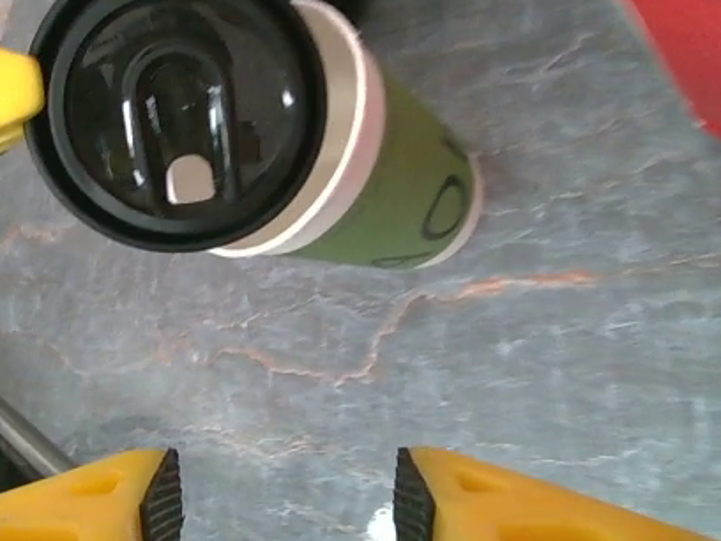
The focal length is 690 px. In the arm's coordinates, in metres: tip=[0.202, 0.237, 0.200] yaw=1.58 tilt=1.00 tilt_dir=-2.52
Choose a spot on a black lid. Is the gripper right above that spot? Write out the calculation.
Black lid: pixel (181, 66)
Going straight down, the gripper lands at: (663, 453)
Gap right in the picture: about -0.067 m
Gap up in the picture: about 0.104 m
Picture right, in the arm's axes = (cos(yaw), sin(yaw)) = (cos(1.58), sin(1.58)) = (-0.009, 1.000)
Picture up, in the arm's axes = (-sin(yaw), cos(yaw)) = (-1.000, -0.009)
Move = gap right * picture right + gap up * picture up = -0.067 * (-0.009, 1.000) + 0.104 * (-1.000, -0.009) = (-0.103, -0.068) m
Goal = tip + move = (0.202, 0.237) + (-0.103, -0.068) = (0.099, 0.169) m
Length of the move = sqrt((-0.103)^2 + (-0.068)^2) = 0.123 m
Lined up (within 0.02 m)? 0.123 >= 0.02, so no
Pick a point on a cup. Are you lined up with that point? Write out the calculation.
Cup: pixel (389, 198)
Going straight down, the gripper lands at: (663, 453)
Gap right in the picture: about -0.050 m
Gap up in the picture: about 0.080 m
Picture right, in the arm's axes = (cos(yaw), sin(yaw)) = (cos(1.58), sin(1.58)) = (-0.009, 1.000)
Picture up, in the arm's axes = (-sin(yaw), cos(yaw)) = (-1.000, -0.009)
Move = gap right * picture right + gap up * picture up = -0.050 * (-0.009, 1.000) + 0.080 * (-1.000, -0.009) = (-0.080, -0.051) m
Goal = tip + move = (0.202, 0.237) + (-0.080, -0.051) = (0.122, 0.186) m
Length of the move = sqrt((-0.080)^2 + (-0.051)^2) = 0.095 m
Lined up (within 0.02 m)? 0.095 >= 0.02, so no
